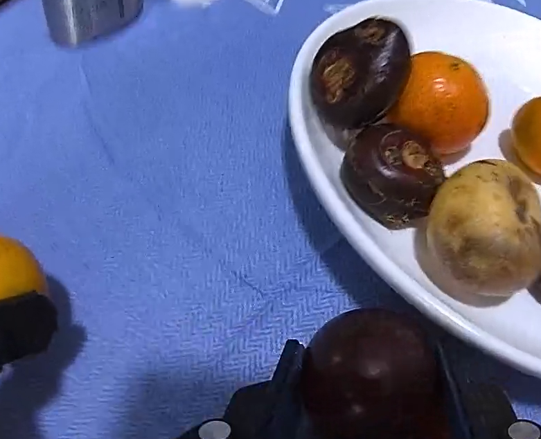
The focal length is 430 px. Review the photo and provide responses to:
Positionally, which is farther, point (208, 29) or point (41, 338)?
point (208, 29)

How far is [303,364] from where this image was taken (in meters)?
0.11

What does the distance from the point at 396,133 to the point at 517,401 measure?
0.11 meters

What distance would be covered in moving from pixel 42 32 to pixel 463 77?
0.929ft

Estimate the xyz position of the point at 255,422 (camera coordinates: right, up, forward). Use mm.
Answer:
(-5, -42, 83)

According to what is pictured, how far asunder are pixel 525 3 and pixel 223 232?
13.56 inches

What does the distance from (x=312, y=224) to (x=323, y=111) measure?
4.5cm

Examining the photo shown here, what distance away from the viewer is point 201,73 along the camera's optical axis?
226mm

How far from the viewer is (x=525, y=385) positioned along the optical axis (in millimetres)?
127

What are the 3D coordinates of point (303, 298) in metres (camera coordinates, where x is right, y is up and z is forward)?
(0.011, -0.028, 0.151)

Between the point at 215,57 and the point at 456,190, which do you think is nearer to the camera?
the point at 456,190

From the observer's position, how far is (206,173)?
0.604 feet

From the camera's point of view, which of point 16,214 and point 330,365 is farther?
point 16,214

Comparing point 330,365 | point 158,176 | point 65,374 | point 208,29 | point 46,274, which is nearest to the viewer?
point 330,365

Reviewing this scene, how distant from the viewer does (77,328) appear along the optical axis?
0.472 feet

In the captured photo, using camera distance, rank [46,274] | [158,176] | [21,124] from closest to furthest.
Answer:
[46,274] → [158,176] → [21,124]

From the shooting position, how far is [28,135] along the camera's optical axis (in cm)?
20.1

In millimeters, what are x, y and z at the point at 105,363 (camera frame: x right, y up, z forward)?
(-60, -48, 137)

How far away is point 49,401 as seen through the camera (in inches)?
5.04

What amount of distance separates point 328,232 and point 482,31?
17.9cm

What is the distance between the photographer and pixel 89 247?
163 mm

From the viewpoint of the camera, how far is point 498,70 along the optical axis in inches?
8.86
